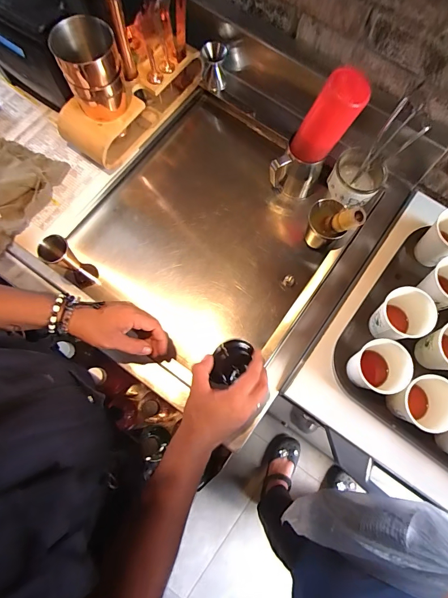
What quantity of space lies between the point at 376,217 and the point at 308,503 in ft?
1.748

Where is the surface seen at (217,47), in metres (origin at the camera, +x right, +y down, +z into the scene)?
(-0.010, -0.471, 0.678)

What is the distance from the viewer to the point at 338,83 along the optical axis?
0.501 m

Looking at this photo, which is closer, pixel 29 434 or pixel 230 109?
pixel 29 434

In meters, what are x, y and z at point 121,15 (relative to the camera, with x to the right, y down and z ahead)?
(-0.154, -0.428, 0.554)

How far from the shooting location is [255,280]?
0.646 m

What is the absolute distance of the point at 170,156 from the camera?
2.723 ft

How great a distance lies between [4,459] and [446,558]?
1.600ft

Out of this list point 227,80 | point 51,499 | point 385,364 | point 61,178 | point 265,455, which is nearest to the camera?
point 51,499

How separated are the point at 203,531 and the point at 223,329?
1006 millimetres

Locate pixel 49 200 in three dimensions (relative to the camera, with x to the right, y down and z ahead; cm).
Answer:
(-31.7, -17.9, 66.0)

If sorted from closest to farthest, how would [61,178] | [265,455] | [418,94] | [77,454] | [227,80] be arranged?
[77,454]
[418,94]
[61,178]
[227,80]
[265,455]

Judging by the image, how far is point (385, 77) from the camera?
0.594 m

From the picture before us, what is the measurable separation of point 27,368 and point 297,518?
18.91 inches

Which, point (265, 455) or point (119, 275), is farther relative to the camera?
point (265, 455)

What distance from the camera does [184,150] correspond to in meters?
0.822

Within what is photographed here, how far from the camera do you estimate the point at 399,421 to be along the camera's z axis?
1.738ft

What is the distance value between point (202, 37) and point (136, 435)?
31.06 inches

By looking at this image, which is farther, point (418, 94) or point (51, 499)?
point (418, 94)

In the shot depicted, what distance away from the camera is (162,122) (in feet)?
2.312

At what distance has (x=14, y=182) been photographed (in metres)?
0.659

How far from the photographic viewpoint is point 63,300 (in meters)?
0.480

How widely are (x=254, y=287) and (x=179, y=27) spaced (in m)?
0.490
